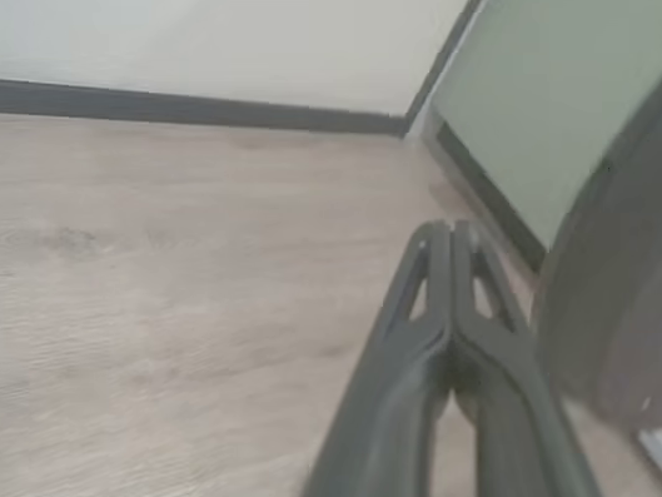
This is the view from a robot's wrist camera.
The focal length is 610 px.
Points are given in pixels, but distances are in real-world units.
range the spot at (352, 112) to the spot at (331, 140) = 7 cm
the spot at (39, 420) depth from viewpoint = 57 cm
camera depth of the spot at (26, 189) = 74 cm
